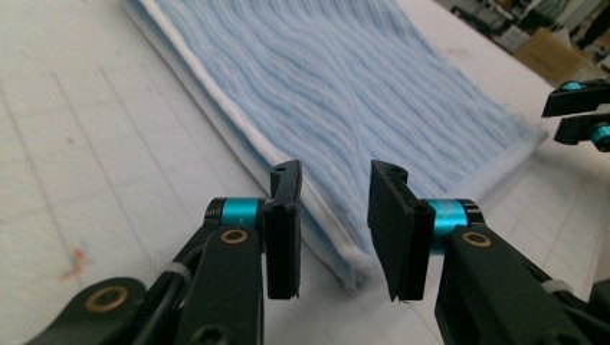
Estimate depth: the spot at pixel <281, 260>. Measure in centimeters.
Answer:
About 7.5 cm.
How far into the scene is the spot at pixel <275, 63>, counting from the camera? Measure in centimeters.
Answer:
Its depth is about 20.9 cm.
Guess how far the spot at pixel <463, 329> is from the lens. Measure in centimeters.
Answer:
It's 6.5 cm away.
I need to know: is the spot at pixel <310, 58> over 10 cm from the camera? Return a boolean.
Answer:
true
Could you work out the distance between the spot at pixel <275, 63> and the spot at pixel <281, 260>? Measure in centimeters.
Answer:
It's about 16.5 cm.
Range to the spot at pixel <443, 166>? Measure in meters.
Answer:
That's 0.206 m.
